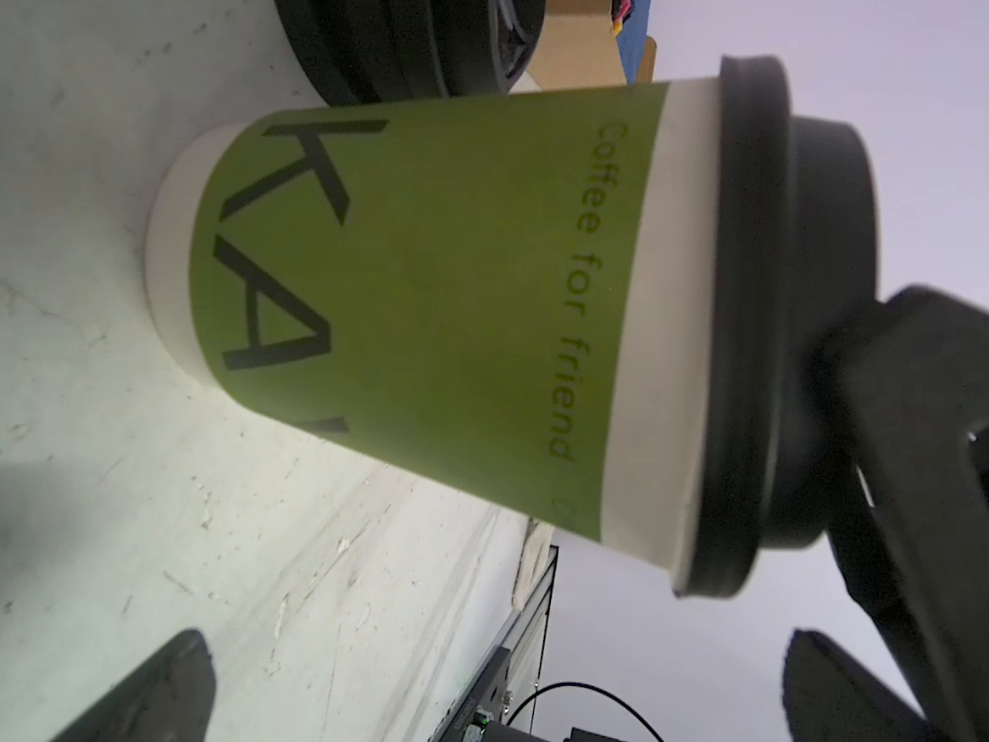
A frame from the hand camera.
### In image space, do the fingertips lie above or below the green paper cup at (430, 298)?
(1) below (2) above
1

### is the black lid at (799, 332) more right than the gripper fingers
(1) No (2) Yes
2

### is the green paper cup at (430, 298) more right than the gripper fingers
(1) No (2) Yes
1

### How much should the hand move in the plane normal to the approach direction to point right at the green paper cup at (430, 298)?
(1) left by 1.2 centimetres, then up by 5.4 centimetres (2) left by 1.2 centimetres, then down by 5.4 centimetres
1

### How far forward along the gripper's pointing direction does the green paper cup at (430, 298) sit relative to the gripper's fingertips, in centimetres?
1.8 centimetres.

